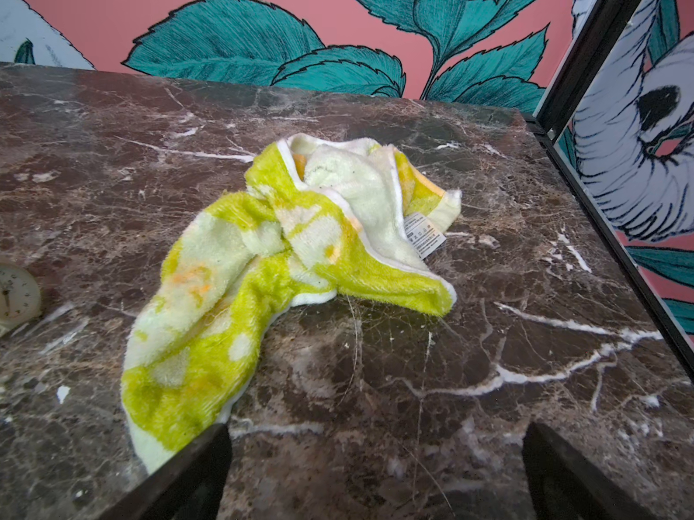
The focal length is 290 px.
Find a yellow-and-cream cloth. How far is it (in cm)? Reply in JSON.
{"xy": [292, 242], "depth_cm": 16.9}
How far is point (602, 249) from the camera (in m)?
0.246
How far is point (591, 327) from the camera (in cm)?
20.1
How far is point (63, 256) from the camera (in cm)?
18.8
